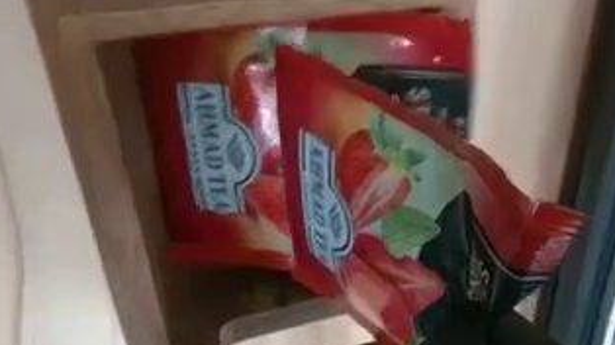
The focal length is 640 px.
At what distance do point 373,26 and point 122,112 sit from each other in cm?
5.1

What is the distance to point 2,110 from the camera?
0.158 metres

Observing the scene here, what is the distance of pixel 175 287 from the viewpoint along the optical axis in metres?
0.152

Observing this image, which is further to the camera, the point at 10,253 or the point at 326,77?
the point at 10,253

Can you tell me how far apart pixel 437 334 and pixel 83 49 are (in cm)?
7.1

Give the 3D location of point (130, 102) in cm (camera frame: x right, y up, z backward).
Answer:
(-3.3, 1.3, -13.2)

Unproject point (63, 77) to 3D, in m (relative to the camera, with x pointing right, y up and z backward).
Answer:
(-0.038, 0.015, -0.110)

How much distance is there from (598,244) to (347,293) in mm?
117

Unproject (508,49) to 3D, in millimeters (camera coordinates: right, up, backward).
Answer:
(60, 37, -185)

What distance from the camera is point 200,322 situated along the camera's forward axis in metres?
0.150

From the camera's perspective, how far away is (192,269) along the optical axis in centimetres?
15.4

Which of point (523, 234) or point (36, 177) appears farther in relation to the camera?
point (36, 177)

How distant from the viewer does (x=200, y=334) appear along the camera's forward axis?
0.147 meters

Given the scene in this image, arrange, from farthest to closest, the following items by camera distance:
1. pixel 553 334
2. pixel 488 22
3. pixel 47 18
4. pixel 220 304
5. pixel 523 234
pixel 553 334
pixel 488 22
pixel 220 304
pixel 47 18
pixel 523 234

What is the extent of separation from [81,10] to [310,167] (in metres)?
0.047

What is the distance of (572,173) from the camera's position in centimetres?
21.0

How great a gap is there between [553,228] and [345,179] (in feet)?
0.152

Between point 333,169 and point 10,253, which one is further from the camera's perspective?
point 10,253

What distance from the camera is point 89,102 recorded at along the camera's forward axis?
0.112m

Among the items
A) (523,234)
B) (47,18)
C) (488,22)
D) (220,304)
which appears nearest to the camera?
(523,234)

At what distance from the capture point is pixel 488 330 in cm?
9.0

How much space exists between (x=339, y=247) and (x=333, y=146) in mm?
21

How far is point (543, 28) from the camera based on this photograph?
0.610ft
